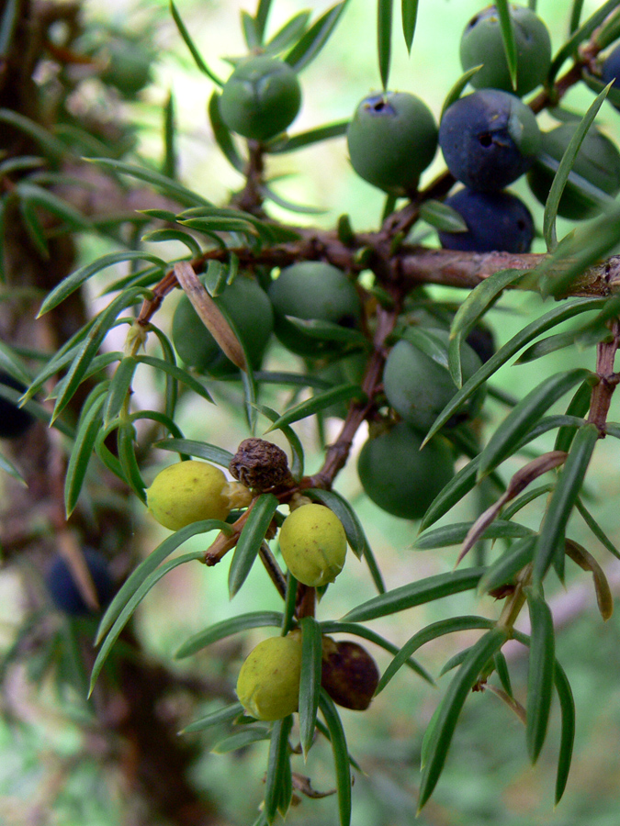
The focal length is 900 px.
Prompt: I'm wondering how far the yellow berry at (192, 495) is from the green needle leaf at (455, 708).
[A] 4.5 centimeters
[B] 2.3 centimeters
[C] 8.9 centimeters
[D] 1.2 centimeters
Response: [B]

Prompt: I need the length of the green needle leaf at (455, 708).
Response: 1.3 centimeters.

